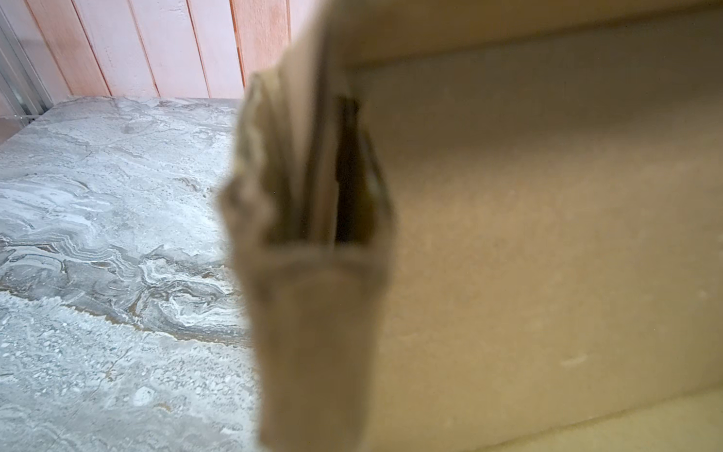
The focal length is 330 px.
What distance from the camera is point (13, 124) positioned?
0.396 meters

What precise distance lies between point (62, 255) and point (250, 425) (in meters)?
0.200

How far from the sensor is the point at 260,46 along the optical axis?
1.384ft

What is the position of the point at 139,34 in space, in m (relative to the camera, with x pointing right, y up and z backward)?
(-0.275, 0.220, -0.406)

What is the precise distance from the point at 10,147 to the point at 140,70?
170 mm

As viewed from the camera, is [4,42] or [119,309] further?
[4,42]

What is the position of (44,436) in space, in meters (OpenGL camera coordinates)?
(-0.161, -0.099, -0.144)

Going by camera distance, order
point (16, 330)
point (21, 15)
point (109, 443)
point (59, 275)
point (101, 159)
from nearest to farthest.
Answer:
point (109, 443) → point (16, 330) → point (59, 275) → point (101, 159) → point (21, 15)

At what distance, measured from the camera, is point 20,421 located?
14.8 cm

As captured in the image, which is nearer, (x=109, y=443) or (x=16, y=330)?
(x=109, y=443)

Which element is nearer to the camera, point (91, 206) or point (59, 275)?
point (59, 275)

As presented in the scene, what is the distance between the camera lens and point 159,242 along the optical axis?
246mm

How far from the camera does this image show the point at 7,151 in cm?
32.7

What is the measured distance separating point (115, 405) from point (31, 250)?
0.525 ft

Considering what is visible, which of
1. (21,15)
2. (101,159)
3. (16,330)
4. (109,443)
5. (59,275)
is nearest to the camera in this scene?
(109,443)

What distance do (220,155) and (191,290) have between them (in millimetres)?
170

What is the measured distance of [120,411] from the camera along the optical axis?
15.6cm

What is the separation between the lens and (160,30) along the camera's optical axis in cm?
40.6

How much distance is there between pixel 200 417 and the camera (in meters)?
0.158

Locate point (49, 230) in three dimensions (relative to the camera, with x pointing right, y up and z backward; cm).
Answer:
(-25.5, -0.3, -24.7)

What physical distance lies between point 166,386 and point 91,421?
37mm

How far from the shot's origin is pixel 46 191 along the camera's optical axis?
28.3cm

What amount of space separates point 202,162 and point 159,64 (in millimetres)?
193
